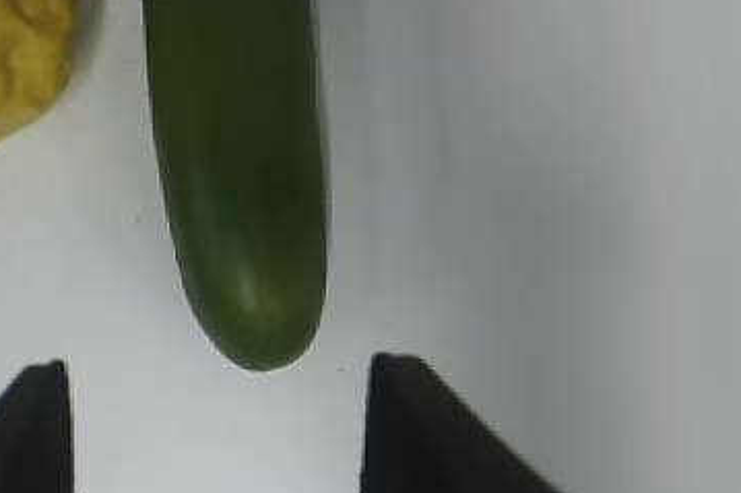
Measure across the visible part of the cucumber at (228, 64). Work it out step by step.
Real size ≈ 4.6 cm
Edge pixels: (146, 70), (317, 59)
Size in pixels = √((317 - 146)² + (70 - 59)²) = 171 px
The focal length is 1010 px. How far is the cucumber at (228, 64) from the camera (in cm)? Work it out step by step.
Depth = focal length × real size / size in pixels = 1010 × 4.6 / 171 = 27.2 cm
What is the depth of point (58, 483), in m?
0.109
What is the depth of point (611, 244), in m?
0.292
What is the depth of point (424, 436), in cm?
9.7
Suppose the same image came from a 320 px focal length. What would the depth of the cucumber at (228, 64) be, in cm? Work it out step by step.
Depth = focal length × real size / size in pixels = 320 × 4.6 / 171 = 8.6 cm
